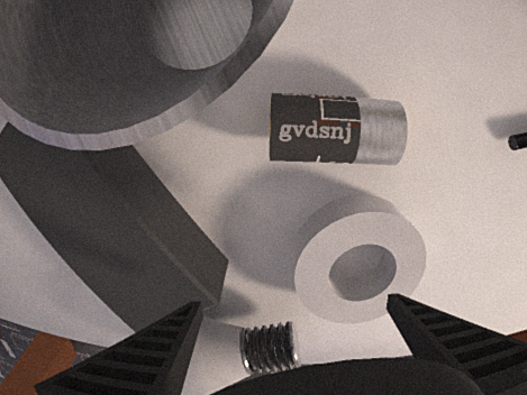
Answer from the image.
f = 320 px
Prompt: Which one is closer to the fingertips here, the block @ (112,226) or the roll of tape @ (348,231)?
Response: The roll of tape

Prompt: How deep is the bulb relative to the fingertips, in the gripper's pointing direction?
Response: 2.2 centimeters

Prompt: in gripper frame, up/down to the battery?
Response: Up: 6.3 centimeters

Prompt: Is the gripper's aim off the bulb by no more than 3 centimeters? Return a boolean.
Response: False

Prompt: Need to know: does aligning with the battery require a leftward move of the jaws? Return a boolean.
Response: False

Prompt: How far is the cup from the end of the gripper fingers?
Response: 12.8 centimeters

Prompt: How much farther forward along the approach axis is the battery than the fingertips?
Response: 0.7 centimeters

